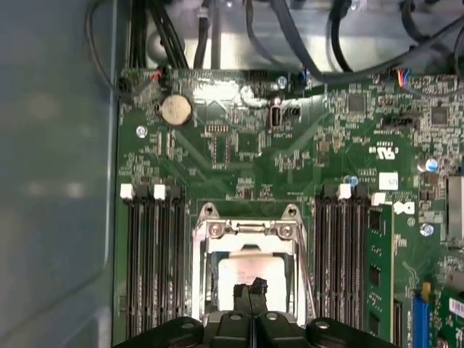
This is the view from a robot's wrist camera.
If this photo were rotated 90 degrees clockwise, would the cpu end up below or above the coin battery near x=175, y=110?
below
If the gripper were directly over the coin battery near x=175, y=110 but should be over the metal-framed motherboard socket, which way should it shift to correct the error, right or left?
right
